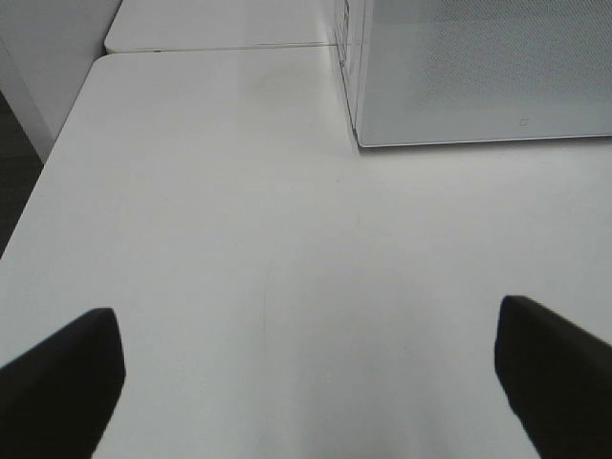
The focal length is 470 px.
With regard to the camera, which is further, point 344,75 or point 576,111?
point 344,75

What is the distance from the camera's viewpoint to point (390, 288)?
41.6 cm

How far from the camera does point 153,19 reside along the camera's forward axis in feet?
2.489

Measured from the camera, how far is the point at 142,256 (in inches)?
17.51

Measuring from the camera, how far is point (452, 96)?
476 millimetres

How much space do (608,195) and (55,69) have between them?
634 mm

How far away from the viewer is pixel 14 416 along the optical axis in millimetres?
79

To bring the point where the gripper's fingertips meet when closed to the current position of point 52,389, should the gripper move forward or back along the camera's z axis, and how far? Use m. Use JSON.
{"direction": "back", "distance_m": 0.030}

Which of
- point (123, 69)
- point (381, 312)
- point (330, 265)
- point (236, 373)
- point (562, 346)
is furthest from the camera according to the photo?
point (123, 69)

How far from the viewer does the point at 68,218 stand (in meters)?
0.480

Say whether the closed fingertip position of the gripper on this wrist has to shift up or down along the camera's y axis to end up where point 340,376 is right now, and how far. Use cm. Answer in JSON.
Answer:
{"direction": "down", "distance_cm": 9.7}

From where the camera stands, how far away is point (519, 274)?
1.386ft

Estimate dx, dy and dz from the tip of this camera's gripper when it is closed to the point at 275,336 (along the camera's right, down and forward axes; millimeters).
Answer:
(-23, 73, 266)

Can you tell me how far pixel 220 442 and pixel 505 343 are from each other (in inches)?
10.83

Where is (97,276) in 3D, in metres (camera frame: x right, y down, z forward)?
(-0.188, 0.062, 0.431)

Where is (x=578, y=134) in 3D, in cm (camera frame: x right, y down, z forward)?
(30.3, -8.2, 52.7)

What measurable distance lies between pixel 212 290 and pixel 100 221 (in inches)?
5.83

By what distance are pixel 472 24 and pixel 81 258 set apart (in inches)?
16.29

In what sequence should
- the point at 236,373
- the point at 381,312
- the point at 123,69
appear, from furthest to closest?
the point at 123,69
the point at 381,312
the point at 236,373

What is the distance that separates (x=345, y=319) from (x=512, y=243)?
17.9 centimetres

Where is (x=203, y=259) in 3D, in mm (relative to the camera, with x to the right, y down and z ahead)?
(-95, 48, 442)

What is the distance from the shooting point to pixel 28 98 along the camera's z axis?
52.3 cm

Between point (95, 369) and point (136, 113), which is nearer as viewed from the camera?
point (95, 369)

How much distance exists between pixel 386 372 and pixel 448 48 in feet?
0.959

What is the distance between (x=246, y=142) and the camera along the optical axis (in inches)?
21.80

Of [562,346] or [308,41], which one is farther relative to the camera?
[308,41]

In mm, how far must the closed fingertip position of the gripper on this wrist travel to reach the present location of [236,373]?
270
